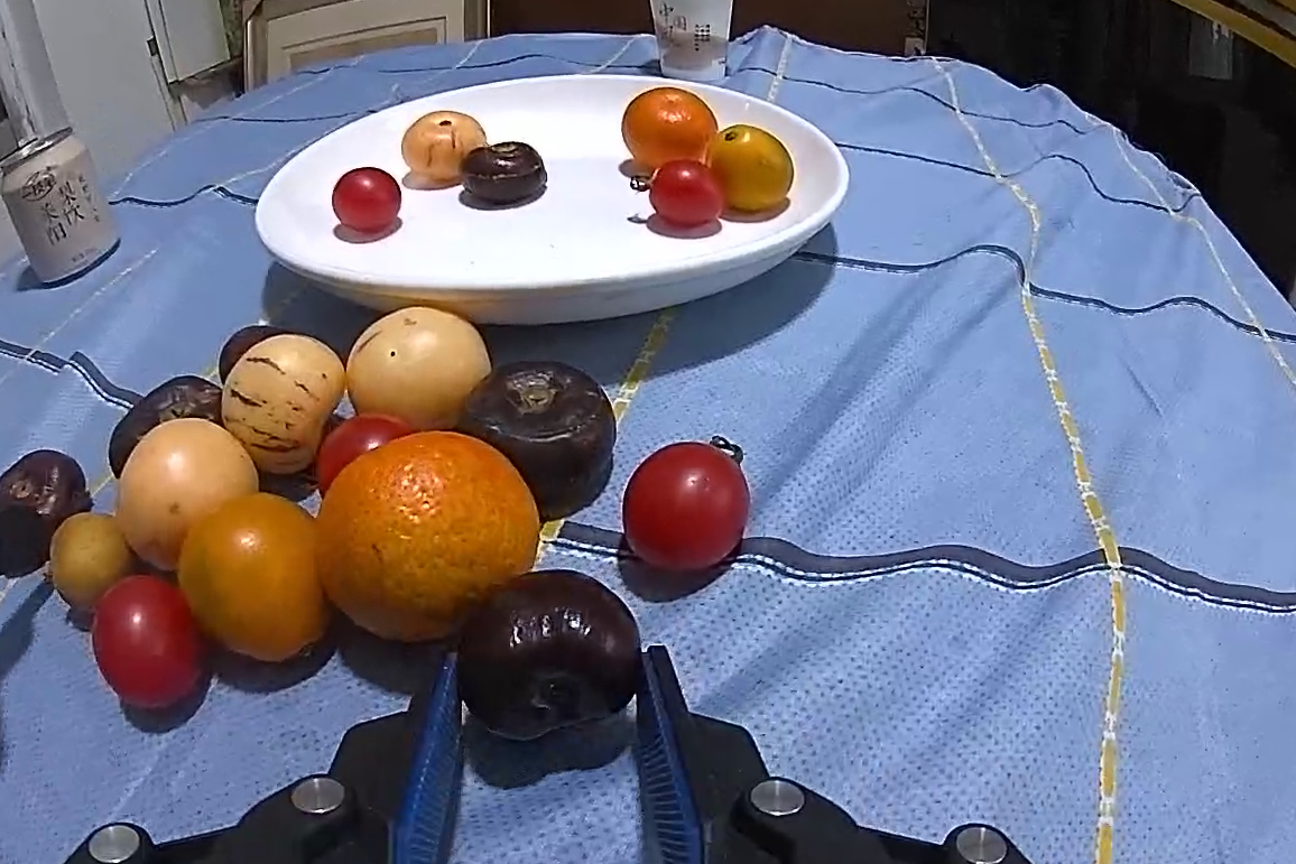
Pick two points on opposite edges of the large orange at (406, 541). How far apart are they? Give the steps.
Real span ≈ 4.5 cm
Endpoints: (333, 601), (508, 460)
Span in the image = sqrt((508 - 333)^2 + (601 - 460)^2) = 225 px
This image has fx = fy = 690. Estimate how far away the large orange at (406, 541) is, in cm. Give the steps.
Depth = focal length * real span / span in the image = 690 * 4.5 / 225 = 13.8 cm
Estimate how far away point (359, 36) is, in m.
1.230
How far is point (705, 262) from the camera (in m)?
0.191
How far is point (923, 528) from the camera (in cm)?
16.0
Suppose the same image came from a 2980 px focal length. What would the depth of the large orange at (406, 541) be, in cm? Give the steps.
Depth = focal length * real span / span in the image = 2980 * 4.5 / 225 = 59.6 cm
